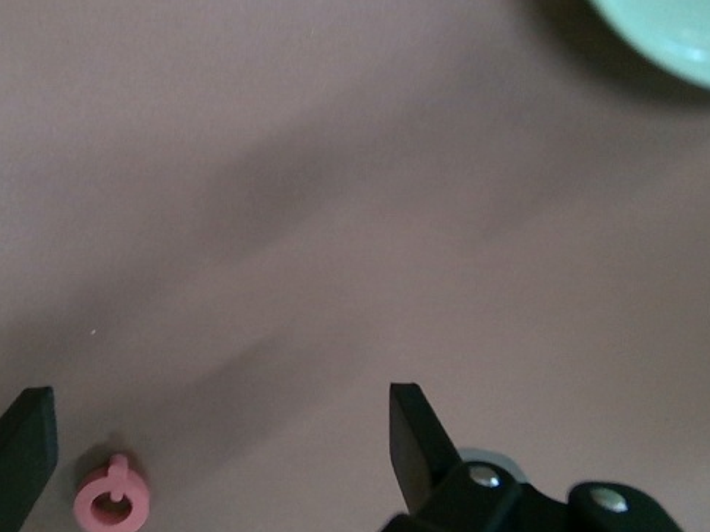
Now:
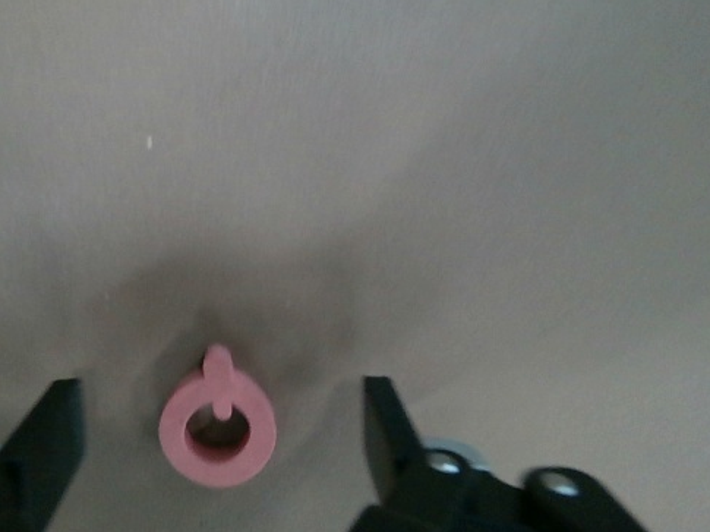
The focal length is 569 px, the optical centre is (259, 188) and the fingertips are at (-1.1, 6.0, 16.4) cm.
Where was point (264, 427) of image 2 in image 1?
[141, 509]
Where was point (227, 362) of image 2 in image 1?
[124, 468]
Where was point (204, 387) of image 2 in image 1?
[106, 481]
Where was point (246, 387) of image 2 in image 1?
[134, 484]
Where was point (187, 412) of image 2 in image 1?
[93, 495]
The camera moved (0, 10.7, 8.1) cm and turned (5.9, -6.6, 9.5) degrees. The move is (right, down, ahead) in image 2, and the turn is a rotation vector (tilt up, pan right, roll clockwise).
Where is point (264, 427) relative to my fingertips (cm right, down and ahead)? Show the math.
In image 1: (141, 509)
Lens distortion: small
Without the rotation = (141, 509) rotated by (-5.9, 6.6, -9.5) degrees = (264, 597)
Disparity in y = 597 − 427 = 170 px
Pixels from centre = 597 − 188 = 409 px
Depth = (focal length × move down − pixels from centre × move ahead) / disparity = (569 × 10.7 − 409 × 8.1) / 170 = (6088.3 − 3312.9) / 170 = 2775.4 / 170 = 16.3 cm
Right of the camera = (x − centre x) × depth / focal length = (264 − 259) × 16.3 / 569 = 0.1 cm
Down from the camera = (y − centre y) × depth / focal length = (427 − 188) × 16.3 / 569 = 6.8 cm
Offset = (right, down, depth) − fingertips = (0.1, 6.8, 16.3) − (-1.1, 6.0, 16.4) = (1.2, 0.8, -0.1) cm
Between the fingers? yes
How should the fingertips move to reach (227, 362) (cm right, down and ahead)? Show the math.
In image 1: (124, 468)
Lens distortion: small
Without the rotation = (124, 468) rotated by (-5.9, 6.6, -9.5) degrees = (240, 554)
Disparity in y = 554 − 362 = 192 px
Pixels from centre = 554 − 188 = 366 px
Depth = (focal length × move down − pixels from centre × move ahead) / disparity = (569 × 10.7 − 366 × 8.1) / 192 = (6088.3 − 2964.6) / 192 = 3123.7 / 192 = 16.3 cm
Right of the camera = (x − centre x) × depth / focal length = (227 − 259) × 16.3 / 569 = -0.9 cm
Down from the camera = (y − centre y) × depth / focal length = (362 − 188) × 16.3 / 569 = 5.0 cm
Offset = (right, down, depth) − fingertips = (-0.9, 5.0, 16.3) − (-1.1, 6.0, 16.4) = (0.2, -1.0, -0.1) cm
Between the fingers? yes
